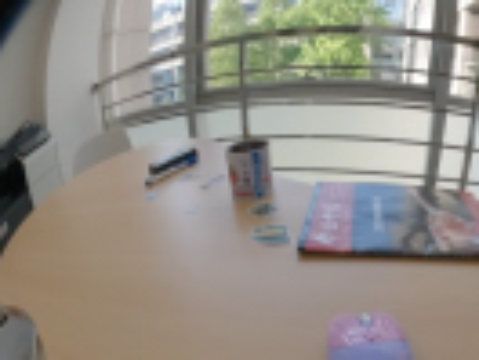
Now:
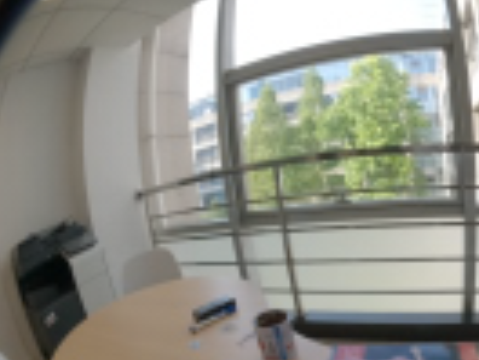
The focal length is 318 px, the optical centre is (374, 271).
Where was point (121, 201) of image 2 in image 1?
[77, 96]
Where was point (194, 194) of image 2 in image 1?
[149, 78]
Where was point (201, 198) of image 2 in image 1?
[156, 81]
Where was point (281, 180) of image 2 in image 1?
[244, 56]
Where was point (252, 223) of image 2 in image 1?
[209, 100]
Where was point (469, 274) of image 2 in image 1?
[433, 160]
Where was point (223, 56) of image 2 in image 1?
out of view
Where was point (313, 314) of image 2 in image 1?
hidden
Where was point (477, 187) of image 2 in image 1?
[452, 77]
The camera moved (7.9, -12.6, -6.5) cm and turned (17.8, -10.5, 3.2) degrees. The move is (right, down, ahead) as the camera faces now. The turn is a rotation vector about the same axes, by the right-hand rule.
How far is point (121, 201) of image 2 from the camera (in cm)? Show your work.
Same point in image 1: (77, 96)
Lens distortion: too large to triangulate
Depth by eye ≈ 178.7 cm
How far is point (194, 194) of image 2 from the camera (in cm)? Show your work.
Same point in image 1: (149, 78)
Lens distortion: too large to triangulate
Depth by eye ≈ 205.1 cm
